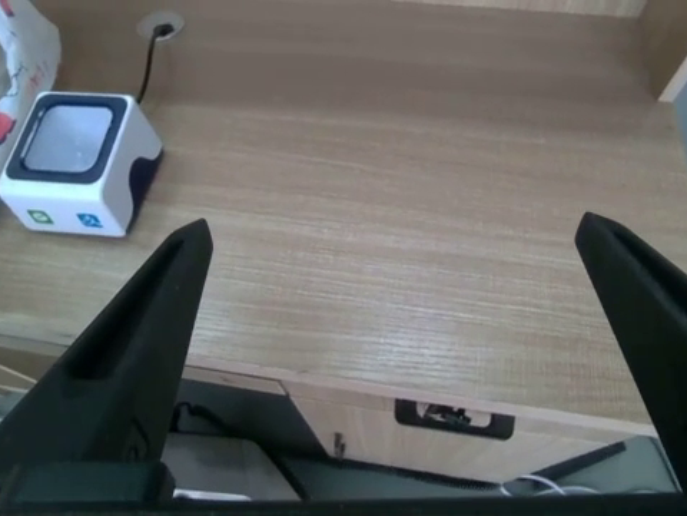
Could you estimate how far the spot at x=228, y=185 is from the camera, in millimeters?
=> 437
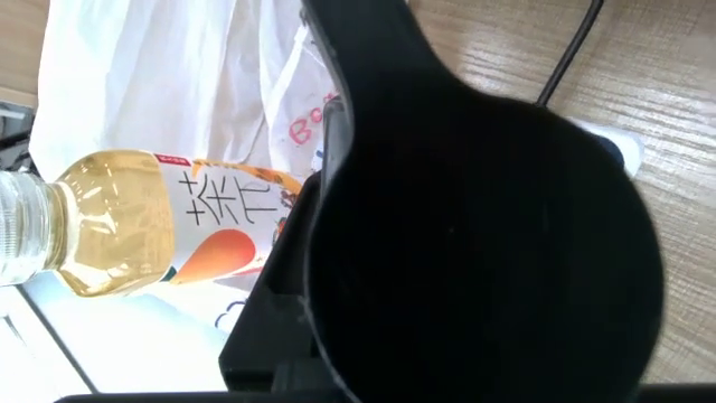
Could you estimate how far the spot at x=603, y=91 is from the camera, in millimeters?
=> 182
